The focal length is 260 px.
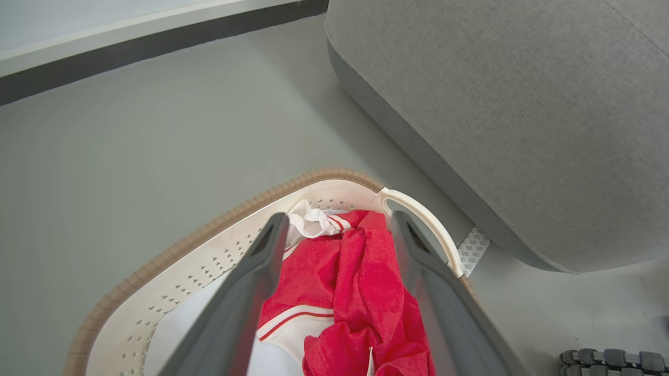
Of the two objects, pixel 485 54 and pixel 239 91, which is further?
pixel 239 91

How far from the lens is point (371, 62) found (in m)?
0.370

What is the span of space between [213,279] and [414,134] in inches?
13.18

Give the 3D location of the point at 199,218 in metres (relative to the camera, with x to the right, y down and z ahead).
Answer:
(-0.190, 0.025, 0.353)

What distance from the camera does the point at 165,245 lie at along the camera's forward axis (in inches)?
12.89

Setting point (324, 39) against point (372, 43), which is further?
point (324, 39)

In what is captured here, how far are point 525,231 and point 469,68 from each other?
0.227m

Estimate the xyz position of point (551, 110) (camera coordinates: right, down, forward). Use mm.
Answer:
(217, -91, 246)

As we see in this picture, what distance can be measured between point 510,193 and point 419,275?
0.318 m

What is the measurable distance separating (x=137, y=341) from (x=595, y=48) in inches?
18.35

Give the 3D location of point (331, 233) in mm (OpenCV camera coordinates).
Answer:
(-4, 35, 273)

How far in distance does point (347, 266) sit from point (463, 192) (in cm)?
24.6

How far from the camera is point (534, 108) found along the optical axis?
25.5 cm

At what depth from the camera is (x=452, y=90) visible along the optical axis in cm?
30.5

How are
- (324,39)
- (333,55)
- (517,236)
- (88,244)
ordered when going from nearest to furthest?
(88,244) → (517,236) → (333,55) → (324,39)

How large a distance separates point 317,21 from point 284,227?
0.684 m

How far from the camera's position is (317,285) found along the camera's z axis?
24.9cm

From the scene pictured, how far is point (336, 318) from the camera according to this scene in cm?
24.1

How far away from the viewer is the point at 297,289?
25.8 centimetres

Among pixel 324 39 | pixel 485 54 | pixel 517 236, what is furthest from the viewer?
pixel 324 39

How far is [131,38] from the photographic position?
391 millimetres

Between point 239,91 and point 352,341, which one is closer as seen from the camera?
point 352,341

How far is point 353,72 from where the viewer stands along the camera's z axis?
1.350 feet
